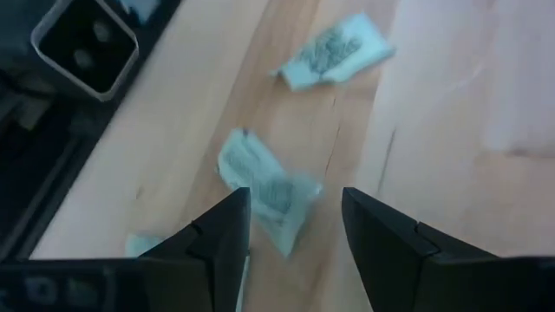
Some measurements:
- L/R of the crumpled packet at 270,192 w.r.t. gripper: left
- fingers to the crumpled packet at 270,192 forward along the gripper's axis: 14 millimeters
